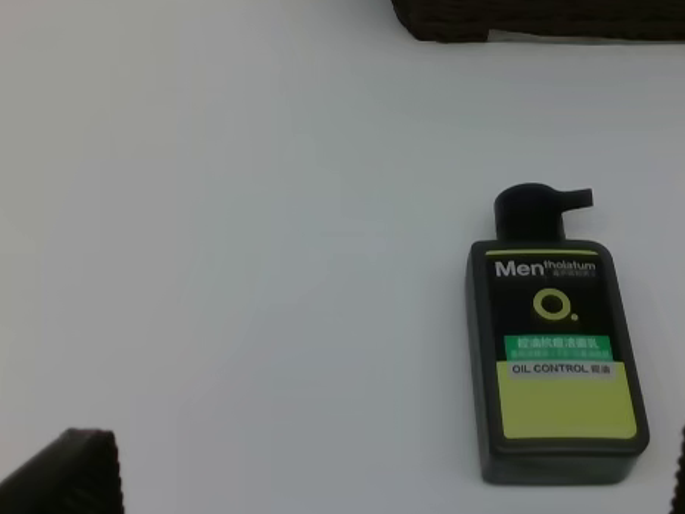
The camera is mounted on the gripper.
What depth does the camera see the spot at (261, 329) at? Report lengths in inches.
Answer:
I'd say 17.0 inches.
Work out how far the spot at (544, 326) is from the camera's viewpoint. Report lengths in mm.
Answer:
The spot at (544, 326) sits about 385 millimeters away.
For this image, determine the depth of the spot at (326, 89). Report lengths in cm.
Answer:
Close to 51.9 centimeters.
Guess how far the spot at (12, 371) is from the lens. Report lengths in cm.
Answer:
Estimated at 42.3 centimeters.
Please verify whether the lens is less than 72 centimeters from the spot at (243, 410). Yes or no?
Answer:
Yes
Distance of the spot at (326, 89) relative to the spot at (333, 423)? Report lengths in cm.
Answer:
That's roughly 20.8 centimeters.
